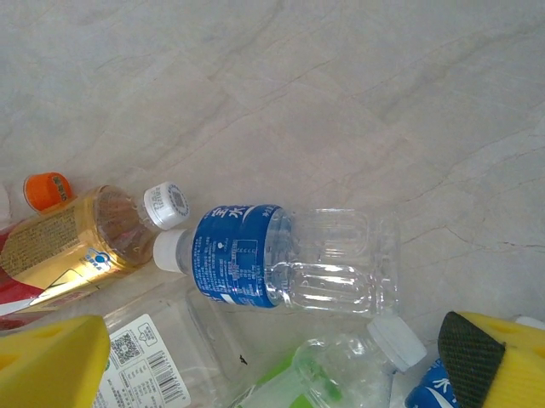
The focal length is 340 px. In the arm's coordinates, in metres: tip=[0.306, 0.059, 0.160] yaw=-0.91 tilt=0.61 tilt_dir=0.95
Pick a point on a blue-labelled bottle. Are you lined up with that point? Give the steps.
Blue-labelled bottle: pixel (281, 260)
Where the gripper would land if lowered straight down: (307, 290)
Offset right in the image: about -0.013 m
Offset up in the image: about 0.016 m
Image right, in the arm's axes = (cos(yaw), sin(yaw)) = (cos(-0.91), sin(-0.91)) = (0.614, -0.790)
Image up, in the arm's axes = (-sin(yaw), cos(yaw)) = (0.790, 0.614)
Move = offset right * image right + offset up * image up = -0.013 * (0.614, -0.790) + 0.016 * (0.790, 0.614) = (0.005, 0.020) m
New position = tip + move = (0.306, 0.059) + (0.005, 0.020) = (0.311, 0.079) m
Length of the move = sqrt(0.005^2 + 0.020^2) = 0.021 m
Lined up (within 0.02 m)? 0.021 >= 0.02, so no
